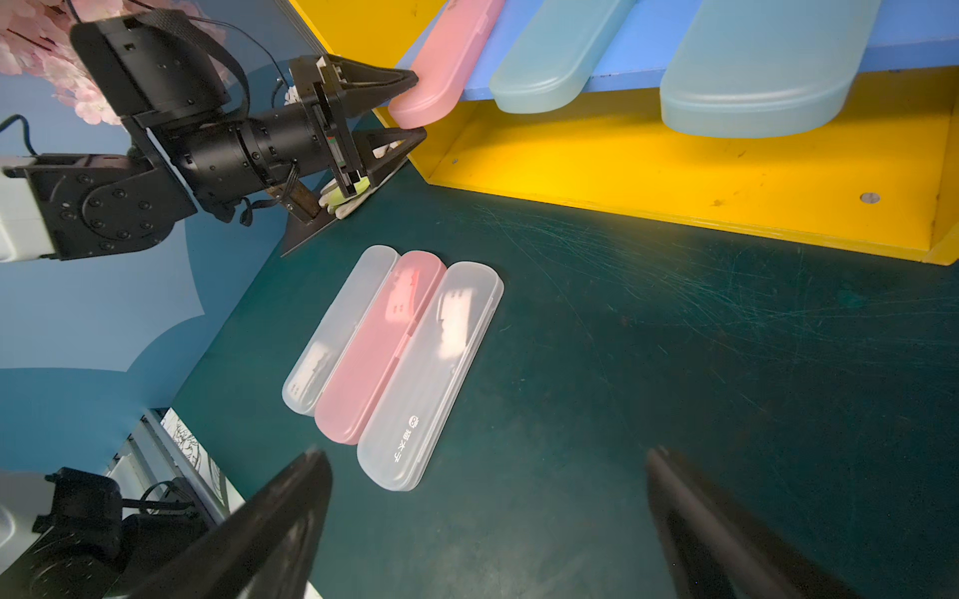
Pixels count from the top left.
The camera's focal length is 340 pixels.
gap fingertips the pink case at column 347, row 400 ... 13 inches.
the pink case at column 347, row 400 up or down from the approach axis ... Down.
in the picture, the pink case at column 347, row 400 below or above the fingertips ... Above.
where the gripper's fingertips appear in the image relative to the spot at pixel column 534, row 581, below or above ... Above.
